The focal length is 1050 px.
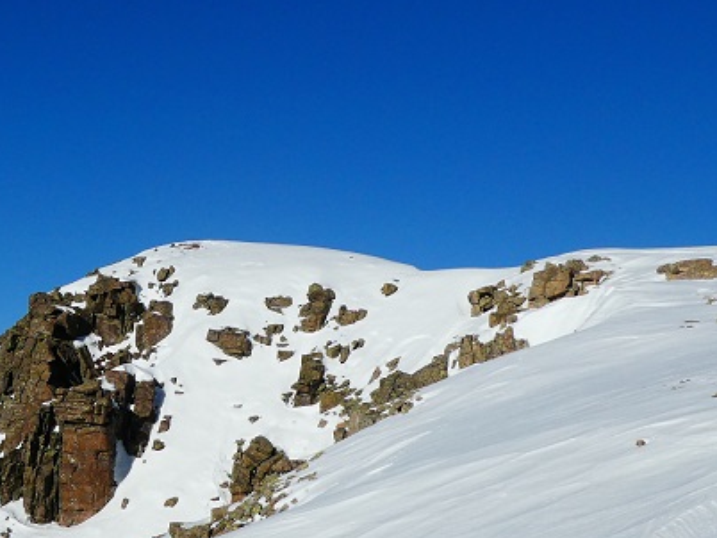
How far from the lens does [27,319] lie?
4862 cm

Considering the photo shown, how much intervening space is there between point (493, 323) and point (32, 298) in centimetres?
2263

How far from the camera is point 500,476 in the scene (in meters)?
20.0

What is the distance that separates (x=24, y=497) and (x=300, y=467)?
52.4 feet

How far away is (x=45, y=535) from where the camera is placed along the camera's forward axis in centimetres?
3984

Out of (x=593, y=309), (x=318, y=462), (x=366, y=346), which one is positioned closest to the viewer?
(x=318, y=462)

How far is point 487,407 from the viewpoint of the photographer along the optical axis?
28651mm

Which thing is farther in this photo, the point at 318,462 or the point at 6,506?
the point at 6,506

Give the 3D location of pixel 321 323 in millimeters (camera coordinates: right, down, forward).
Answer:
(-1773, 2614, 49090)

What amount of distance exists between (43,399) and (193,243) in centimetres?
1626

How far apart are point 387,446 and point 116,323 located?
80.9 ft

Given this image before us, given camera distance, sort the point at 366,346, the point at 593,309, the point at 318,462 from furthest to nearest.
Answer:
the point at 366,346
the point at 593,309
the point at 318,462

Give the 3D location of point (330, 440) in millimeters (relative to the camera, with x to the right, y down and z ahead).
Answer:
(-1138, 6886, 41373)

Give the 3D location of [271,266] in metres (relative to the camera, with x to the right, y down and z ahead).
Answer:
(-4.55, -0.06, 54.31)

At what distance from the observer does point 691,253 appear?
44.4 metres

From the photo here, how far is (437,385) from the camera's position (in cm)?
3492

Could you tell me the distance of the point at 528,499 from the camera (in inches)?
695

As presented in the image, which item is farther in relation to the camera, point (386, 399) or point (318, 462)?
point (386, 399)

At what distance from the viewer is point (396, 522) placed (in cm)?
1959

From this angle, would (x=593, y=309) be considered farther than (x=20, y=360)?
No

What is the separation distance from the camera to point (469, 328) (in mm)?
42687

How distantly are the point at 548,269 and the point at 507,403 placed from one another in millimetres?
15592

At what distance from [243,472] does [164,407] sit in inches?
243
